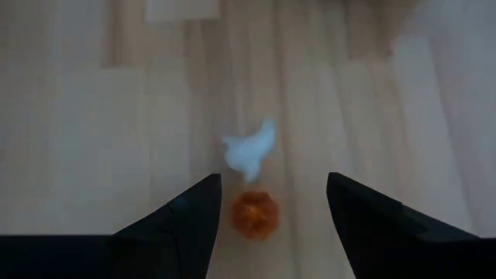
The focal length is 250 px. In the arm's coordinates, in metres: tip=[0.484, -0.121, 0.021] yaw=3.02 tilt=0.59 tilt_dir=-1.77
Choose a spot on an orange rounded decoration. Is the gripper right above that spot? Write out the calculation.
Orange rounded decoration: at (256, 209)
Going straight down, the gripper lands at: (267, 185)
Offset right in the picture: about -0.006 m
Offset up in the picture: about -0.012 m
Picture right, in the arm's axes = (cos(yaw), sin(yaw)) = (cos(3.02), sin(3.02)) = (-0.993, 0.121)
Picture up, in the arm's axes = (-sin(yaw), cos(yaw)) = (-0.121, -0.993)
Move = offset right * picture right + offset up * picture up = -0.006 * (-0.993, 0.121) + (-0.012) * (-0.121, -0.993) = (0.007, 0.011) m
New position = tip + move = (0.484, -0.121) + (0.007, 0.011) = (0.491, -0.110) m
Distance to move = sqrt(0.007^2 + 0.011^2) = 0.013 m
Lined up (within 0.02 m)? 0.013 < 0.02, so yes
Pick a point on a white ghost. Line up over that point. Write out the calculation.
White ghost: at (249, 149)
Going straight down, the gripper lands at: (267, 185)
Offset right in the picture: about -0.009 m
Offset up in the picture: about 0.017 m
Picture right, in the arm's axes = (cos(yaw), sin(yaw)) = (cos(3.02), sin(3.02)) = (-0.993, 0.121)
Picture up, in the arm's axes = (-sin(yaw), cos(yaw)) = (-0.121, -0.993)
Move = offset right * picture right + offset up * picture up = -0.009 * (-0.993, 0.121) + 0.017 * (-0.121, -0.993) = (0.007, -0.018) m
New position = tip + move = (0.484, -0.121) + (0.007, -0.018) = (0.491, -0.139) m
Distance to move = sqrt(0.007^2 + (-0.018)^2) = 0.019 m
Lined up before moving (within 0.02 m)? 0.019 < 0.02, so yes
